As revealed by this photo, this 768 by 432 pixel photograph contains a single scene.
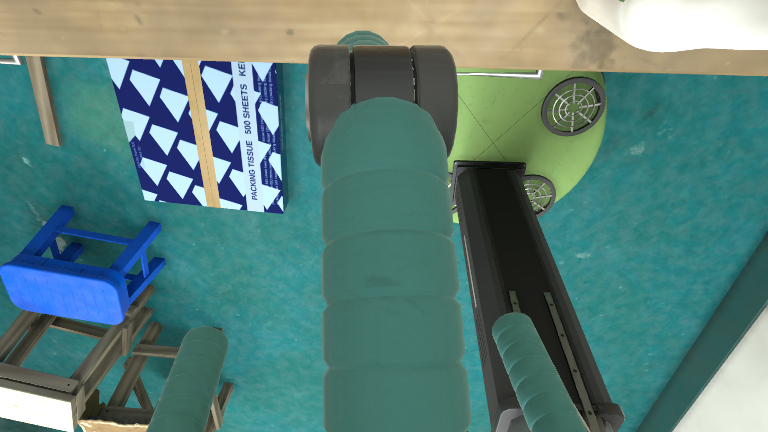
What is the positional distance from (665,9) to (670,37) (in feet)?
0.05

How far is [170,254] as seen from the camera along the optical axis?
5.288 feet

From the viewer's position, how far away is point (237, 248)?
5.183ft

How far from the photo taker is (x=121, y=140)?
134.6cm

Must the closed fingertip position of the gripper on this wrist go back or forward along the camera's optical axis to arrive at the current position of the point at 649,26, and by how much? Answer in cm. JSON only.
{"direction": "forward", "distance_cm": 11.9}

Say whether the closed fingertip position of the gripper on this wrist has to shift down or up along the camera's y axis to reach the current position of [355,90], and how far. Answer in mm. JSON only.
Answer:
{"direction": "up", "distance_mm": 27}

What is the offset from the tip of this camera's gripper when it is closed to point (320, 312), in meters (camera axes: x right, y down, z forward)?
(-0.248, 0.373, 1.627)

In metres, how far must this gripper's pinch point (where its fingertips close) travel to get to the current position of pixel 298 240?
1.45

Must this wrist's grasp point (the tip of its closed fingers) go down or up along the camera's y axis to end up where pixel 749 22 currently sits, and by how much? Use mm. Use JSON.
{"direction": "up", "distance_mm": 104}

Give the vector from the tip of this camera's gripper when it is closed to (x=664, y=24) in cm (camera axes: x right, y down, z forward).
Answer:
(16.0, -11.9, 11.0)

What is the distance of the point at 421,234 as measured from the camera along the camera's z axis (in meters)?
0.04

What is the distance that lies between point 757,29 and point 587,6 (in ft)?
0.45

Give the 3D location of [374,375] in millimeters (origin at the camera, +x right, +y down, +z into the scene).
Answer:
(-1, 13, 37)

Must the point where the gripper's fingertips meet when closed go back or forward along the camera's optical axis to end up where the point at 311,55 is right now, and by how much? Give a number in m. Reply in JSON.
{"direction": "back", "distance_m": 0.083}

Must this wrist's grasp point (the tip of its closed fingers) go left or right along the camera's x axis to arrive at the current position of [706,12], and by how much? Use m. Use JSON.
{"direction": "right", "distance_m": 0.167}

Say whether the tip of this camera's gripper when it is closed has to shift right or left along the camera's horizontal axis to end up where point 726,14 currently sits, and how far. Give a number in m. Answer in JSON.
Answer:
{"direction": "right", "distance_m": 0.171}

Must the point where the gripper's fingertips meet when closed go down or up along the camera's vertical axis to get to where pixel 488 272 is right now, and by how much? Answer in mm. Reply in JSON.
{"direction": "down", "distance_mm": 84}

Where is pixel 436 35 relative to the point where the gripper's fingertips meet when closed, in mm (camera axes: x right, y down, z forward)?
(51, -166, 240)

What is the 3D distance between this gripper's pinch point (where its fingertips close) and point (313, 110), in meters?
0.09
